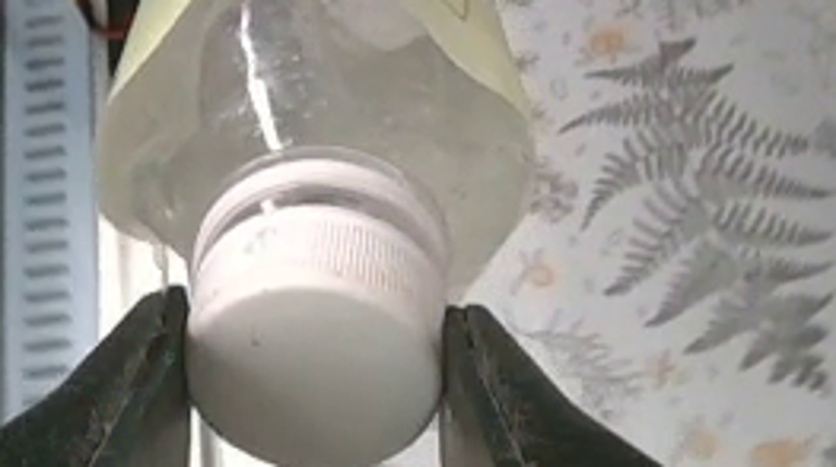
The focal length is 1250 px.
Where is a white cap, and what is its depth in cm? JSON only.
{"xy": [316, 287], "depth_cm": 13.1}
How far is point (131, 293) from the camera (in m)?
0.523
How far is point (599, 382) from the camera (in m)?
0.486
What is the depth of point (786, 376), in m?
0.479
